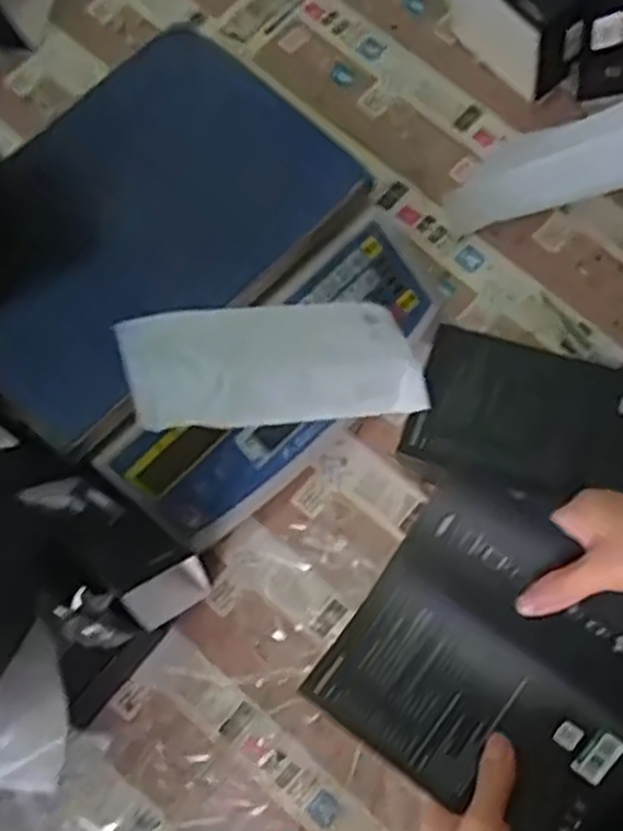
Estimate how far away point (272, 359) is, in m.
0.495
